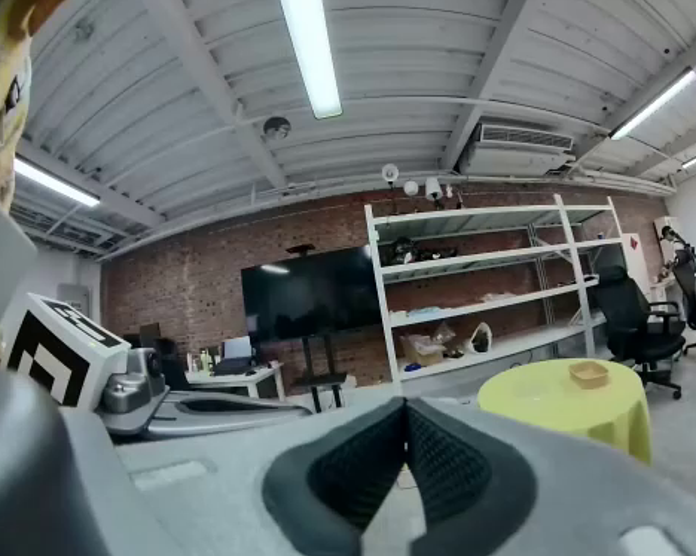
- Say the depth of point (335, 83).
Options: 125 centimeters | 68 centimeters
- 125 centimeters
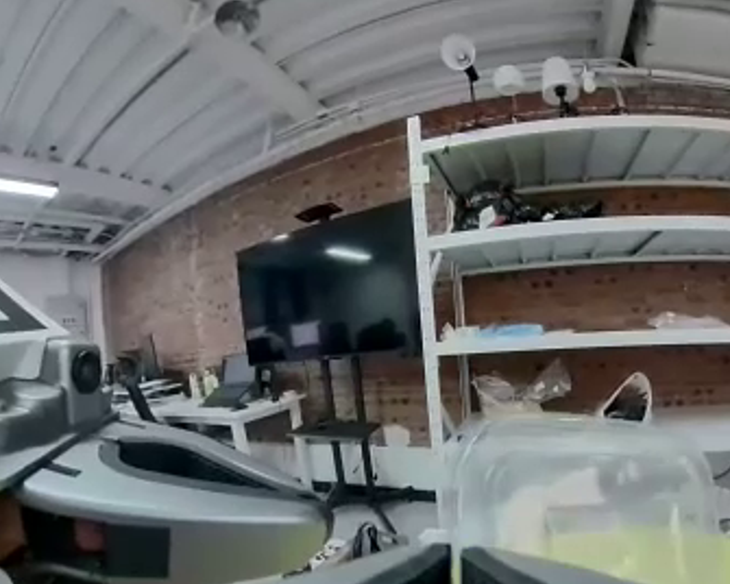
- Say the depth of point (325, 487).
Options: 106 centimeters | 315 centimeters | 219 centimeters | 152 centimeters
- 219 centimeters
